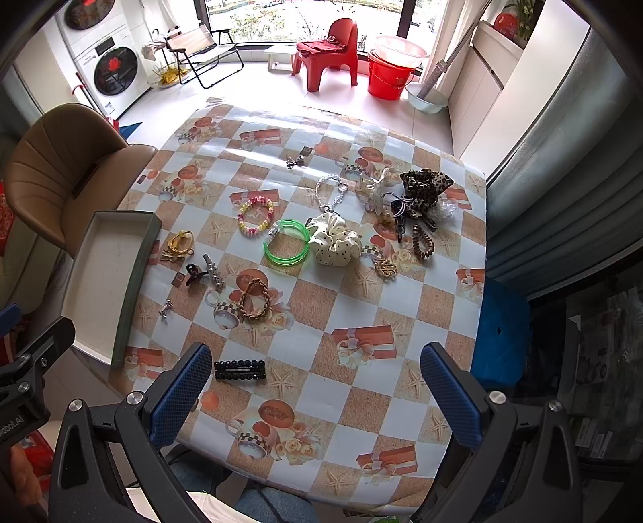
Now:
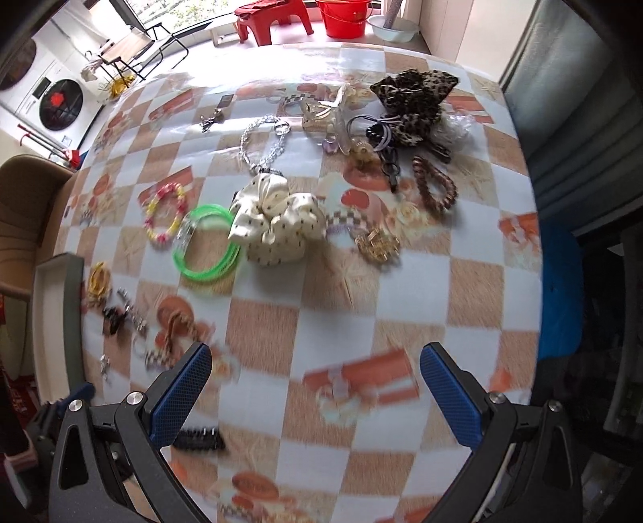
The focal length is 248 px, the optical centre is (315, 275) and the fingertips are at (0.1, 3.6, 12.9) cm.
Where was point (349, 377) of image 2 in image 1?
[358, 338]
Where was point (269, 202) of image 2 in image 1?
[333, 230]
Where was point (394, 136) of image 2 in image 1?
[406, 210]
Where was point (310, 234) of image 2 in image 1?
[354, 254]
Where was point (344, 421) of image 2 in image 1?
[351, 365]
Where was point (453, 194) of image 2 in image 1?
[432, 249]
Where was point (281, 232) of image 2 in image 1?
[343, 248]
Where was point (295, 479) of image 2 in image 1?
[310, 407]
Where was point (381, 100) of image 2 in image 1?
[404, 185]
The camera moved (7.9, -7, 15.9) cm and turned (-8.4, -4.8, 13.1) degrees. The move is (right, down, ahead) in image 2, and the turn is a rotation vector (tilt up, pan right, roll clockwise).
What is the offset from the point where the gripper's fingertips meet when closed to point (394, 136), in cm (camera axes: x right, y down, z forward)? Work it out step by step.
In image 1: (406, 210)
Lens distortion: significant, but it mostly cancels in the depth
Without the rotation = (406, 210) rotated by (8.4, 4.8, -13.1) degrees = (413, 143)
Parallax in x = 413 - 394 = 19 px
Pixels from centre = 413 - 315 = 98 px
Depth = (focal length * move right - pixels from centre * move ahead) / parallax = (248 * 7.9 - 98 * 15.9) / 19 = (1959.2 - 1558.2) / 19 = 401 / 19 = 21.1 cm
Right of the camera: about 8.0 cm
Down from the camera: about -13.9 cm
Offset = (right, down, depth) - fingertips = (8.0, -13.9, 21.1) - (0.1, 3.6, 12.9) = (7.9, -17.5, 8.2) cm
Between the fingers? no
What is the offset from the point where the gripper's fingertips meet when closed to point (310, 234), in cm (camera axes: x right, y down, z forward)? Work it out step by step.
In image 1: (354, 254)
Lens distortion: small
Without the rotation = (354, 254) rotated by (8.4, 4.8, -13.1) degrees = (366, 205)
Parallax in x = 366 - 310 = 56 px
Pixels from centre = 366 - 315 = 51 px
Depth = (focal length * move right - pixels from centre * move ahead) / parallax = (248 * 7.9 - 51 * 15.9) / 56 = (1959.2 - 810.9) / 56 = 1148.3 / 56 = 20.5 cm
Right of the camera = (x - centre x) * depth / focal length = (310 - 315) * 20.5 / 248 = -0.4 cm
Down from the camera = (y - centre y) * depth / focal length = (234 - 275) * 20.5 / 248 = -3.4 cm
Offset = (right, down, depth) - fingertips = (-0.4, -3.4, 20.5) - (0.1, 3.6, 12.9) = (-0.5, -7.0, 7.6) cm
Between the fingers? no
